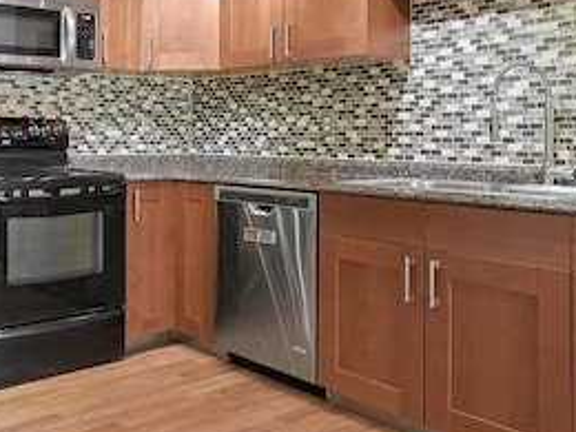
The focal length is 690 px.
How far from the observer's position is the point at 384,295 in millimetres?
2765

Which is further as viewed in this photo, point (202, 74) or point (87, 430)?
point (202, 74)

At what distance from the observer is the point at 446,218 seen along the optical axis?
99.9 inches

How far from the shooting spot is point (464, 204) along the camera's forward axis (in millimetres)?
2480

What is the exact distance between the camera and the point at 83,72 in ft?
12.4

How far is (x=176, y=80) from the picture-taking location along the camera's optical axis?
14.3 ft

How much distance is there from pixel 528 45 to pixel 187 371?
2.03 meters

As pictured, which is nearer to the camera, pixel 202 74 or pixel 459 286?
pixel 459 286

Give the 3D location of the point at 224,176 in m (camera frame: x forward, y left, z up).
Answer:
(3.47, 0.33, 0.20)

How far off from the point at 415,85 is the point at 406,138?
0.83 feet

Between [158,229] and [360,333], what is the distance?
1208 mm

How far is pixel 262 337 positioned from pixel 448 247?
1.04 m

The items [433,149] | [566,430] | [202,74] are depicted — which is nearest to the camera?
[566,430]

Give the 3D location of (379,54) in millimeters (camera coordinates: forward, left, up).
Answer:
(3241, -393, 739)

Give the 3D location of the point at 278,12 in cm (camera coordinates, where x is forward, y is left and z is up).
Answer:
(347, 6, 103)

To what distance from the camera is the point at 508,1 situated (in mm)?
3035

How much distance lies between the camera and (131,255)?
135 inches

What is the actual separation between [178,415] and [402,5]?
2077 millimetres

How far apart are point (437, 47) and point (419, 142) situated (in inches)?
17.3

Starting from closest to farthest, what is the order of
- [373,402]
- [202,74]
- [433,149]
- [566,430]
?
[566,430], [373,402], [433,149], [202,74]

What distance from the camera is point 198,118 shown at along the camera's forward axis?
4435 mm

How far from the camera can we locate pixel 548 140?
2.91 meters
